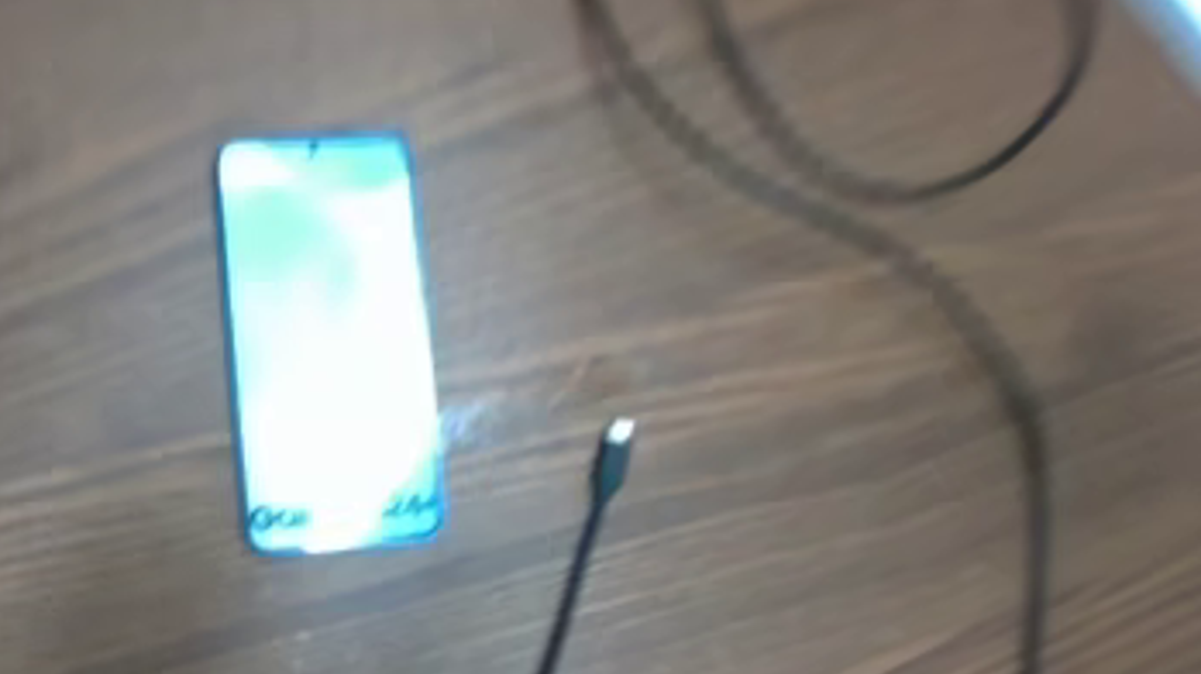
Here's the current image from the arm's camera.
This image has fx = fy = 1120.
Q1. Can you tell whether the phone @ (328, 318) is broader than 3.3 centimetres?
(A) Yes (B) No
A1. A

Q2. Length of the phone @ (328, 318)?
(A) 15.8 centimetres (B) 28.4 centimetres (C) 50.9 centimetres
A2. A

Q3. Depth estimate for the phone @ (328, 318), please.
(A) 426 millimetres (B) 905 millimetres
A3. A

